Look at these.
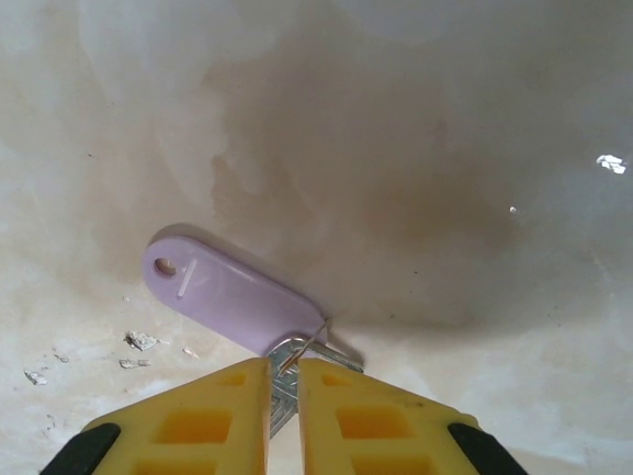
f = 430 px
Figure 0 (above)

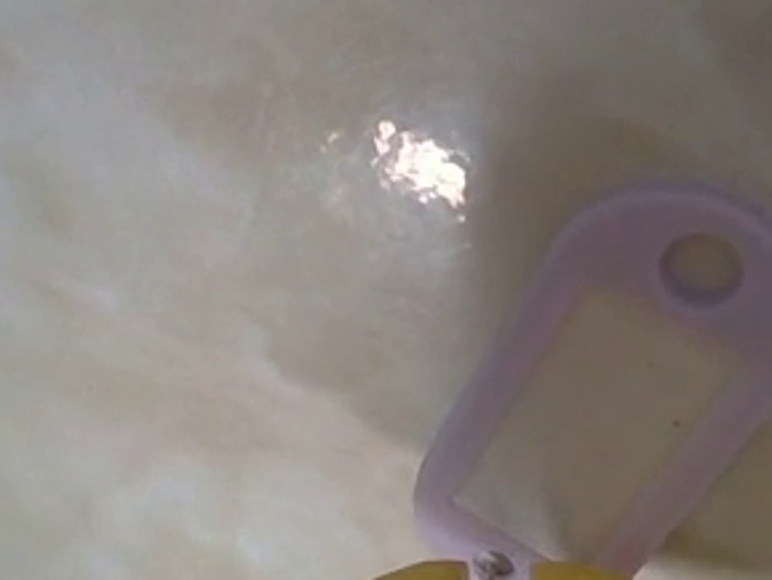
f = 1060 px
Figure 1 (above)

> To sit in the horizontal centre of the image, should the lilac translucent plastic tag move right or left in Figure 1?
Left
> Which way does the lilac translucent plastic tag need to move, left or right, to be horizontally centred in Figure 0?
Right
